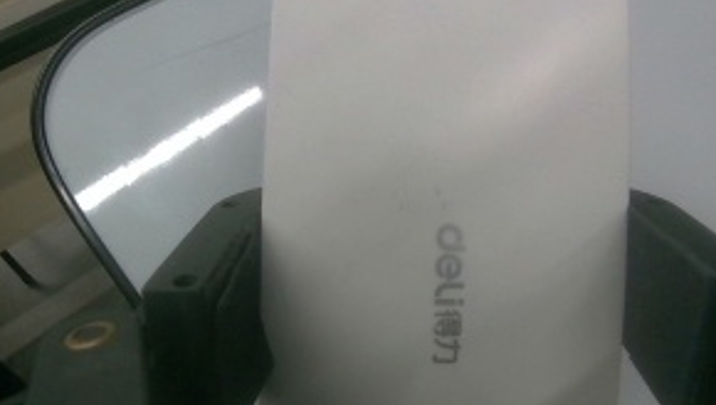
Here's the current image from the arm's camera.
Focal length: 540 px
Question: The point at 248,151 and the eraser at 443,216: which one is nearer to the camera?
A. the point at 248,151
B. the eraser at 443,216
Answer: B. the eraser at 443,216

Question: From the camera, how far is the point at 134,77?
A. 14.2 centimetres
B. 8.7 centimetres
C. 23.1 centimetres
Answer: A. 14.2 centimetres

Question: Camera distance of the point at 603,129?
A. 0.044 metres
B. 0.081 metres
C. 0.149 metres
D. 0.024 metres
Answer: B. 0.081 metres

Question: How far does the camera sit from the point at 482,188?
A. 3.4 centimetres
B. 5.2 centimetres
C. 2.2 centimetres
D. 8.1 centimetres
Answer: D. 8.1 centimetres

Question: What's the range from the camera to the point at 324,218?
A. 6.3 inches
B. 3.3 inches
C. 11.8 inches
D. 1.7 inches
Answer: B. 3.3 inches

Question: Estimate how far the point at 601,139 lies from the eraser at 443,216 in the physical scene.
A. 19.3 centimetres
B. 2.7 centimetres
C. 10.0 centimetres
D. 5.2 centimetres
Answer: B. 2.7 centimetres

